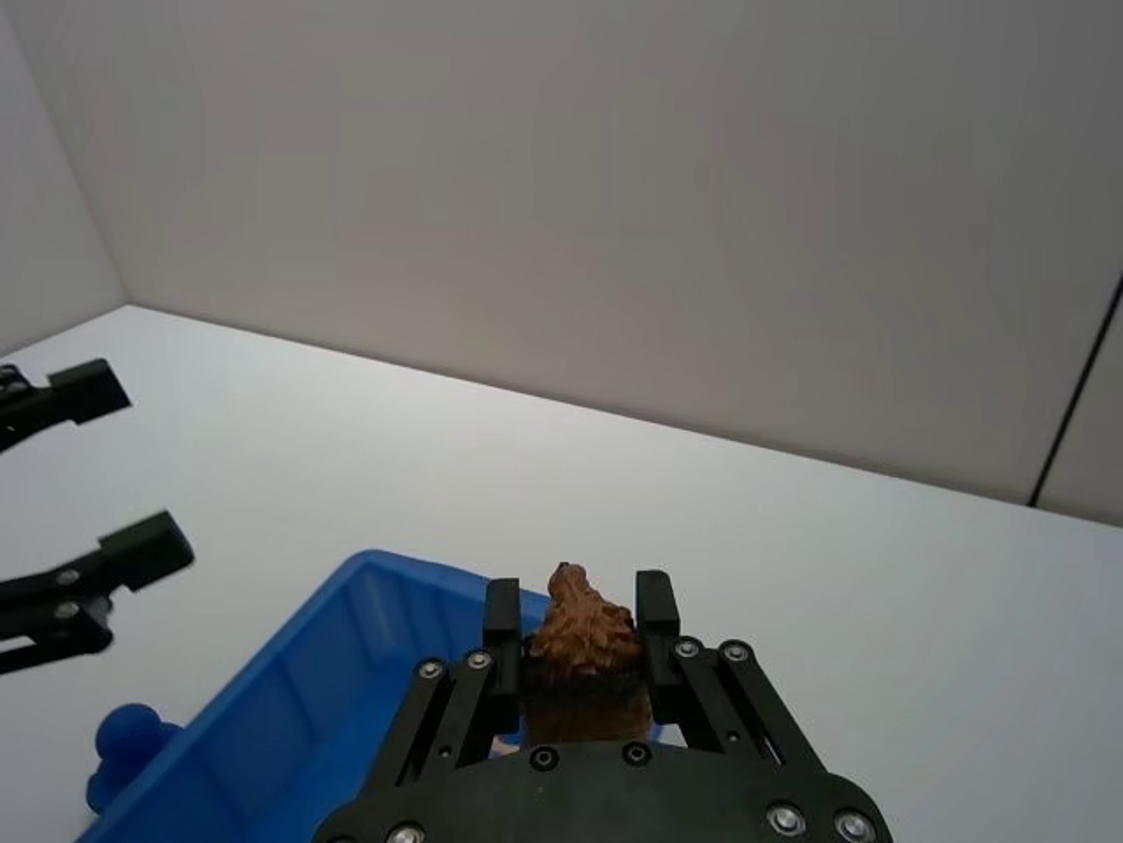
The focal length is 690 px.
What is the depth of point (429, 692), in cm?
13.8
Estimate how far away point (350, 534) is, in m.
0.48
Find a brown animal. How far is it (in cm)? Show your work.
Location: (586, 689)
Opposite edges: (529, 654), (641, 648)
Apparent span = √((641 - 529)² + (654 - 648)²) = 112 px
Real span ≈ 2.5 cm
Distance from the camera = focal length · real span / apparent span = 690 · 2.5 / 112 = 15.4 cm
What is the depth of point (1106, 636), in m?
0.37
